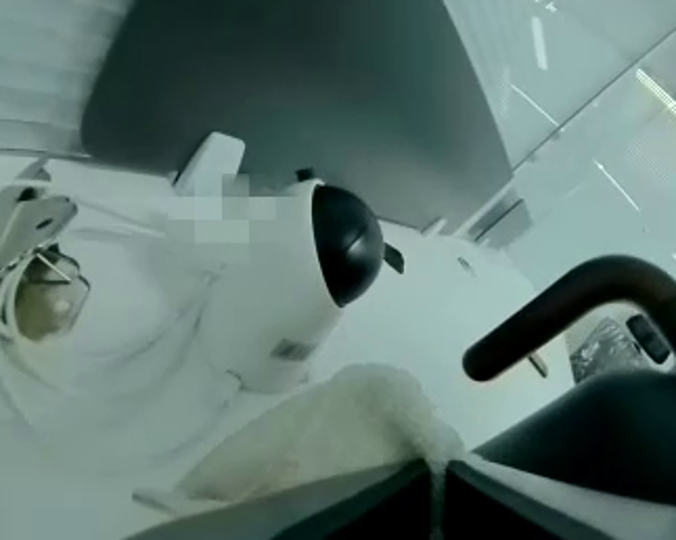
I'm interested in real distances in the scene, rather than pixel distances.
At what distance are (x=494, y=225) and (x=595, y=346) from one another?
1.187 metres

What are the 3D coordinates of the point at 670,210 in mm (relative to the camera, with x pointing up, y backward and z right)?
(461, -1272, 2008)

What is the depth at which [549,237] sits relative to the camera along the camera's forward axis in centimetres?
171.7

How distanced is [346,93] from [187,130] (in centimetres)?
14.0

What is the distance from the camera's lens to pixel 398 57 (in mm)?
271

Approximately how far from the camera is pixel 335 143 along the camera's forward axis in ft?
1.097

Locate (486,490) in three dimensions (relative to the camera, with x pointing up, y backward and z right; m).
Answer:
(-0.061, -0.067, 0.037)

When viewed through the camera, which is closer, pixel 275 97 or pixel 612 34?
pixel 275 97

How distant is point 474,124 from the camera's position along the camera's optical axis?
431 mm

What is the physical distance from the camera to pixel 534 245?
177.3cm

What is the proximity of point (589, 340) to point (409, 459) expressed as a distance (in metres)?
2.031

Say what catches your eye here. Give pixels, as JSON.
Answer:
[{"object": "cloth", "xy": [314, 423]}]

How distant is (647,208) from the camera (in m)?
1.358

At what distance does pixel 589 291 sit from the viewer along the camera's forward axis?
0.112 metres

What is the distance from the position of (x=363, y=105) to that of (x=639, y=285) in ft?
0.952

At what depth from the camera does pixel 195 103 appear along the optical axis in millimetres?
220

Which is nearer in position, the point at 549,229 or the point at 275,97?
the point at 275,97

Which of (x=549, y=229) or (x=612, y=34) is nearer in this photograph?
(x=612, y=34)
